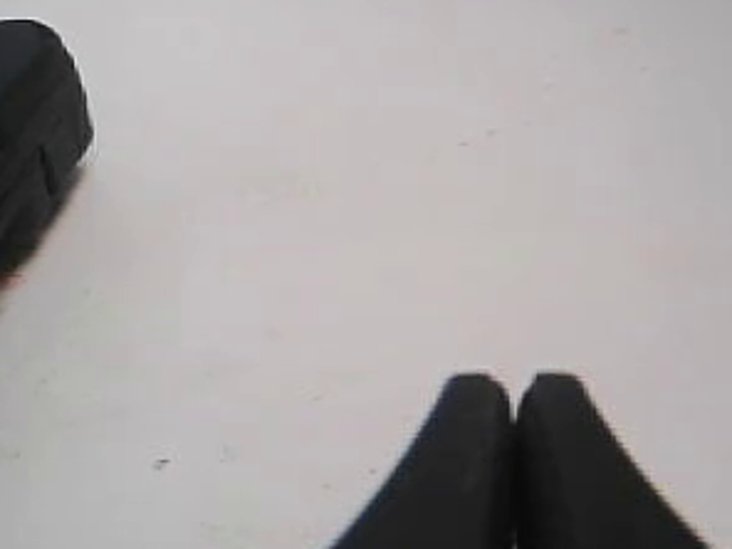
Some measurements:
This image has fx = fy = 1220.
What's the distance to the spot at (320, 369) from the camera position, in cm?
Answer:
41.6 cm.
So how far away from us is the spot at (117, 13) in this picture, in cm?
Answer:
65.8 cm.
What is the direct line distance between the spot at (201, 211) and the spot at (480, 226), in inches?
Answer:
4.5 in.
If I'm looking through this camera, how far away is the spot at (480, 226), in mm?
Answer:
470 mm.
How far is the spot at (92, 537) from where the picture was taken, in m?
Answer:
0.371 m.
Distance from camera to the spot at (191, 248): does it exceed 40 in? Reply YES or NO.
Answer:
NO.
